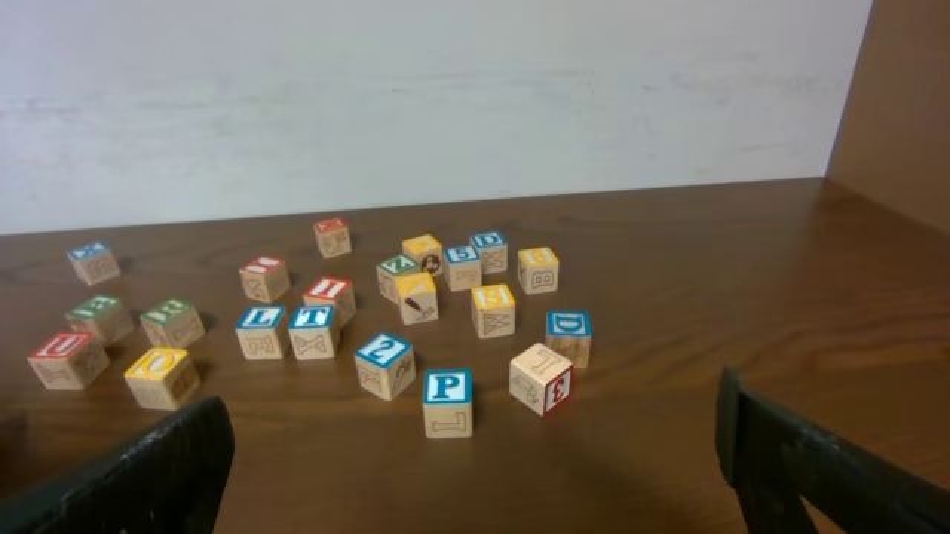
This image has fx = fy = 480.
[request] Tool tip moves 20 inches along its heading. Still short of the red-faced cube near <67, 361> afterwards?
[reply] No
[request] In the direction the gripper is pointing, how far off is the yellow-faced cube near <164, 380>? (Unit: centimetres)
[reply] 18.0 centimetres
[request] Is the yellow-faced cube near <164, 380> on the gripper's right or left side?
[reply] Left
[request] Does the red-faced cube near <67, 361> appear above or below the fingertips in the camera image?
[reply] Above
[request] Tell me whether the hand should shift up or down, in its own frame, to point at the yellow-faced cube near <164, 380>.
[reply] Down
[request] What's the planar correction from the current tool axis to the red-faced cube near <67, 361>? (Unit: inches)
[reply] Left: 11.3 inches, down: 5.2 inches
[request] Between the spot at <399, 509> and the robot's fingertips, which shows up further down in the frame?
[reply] The spot at <399, 509>
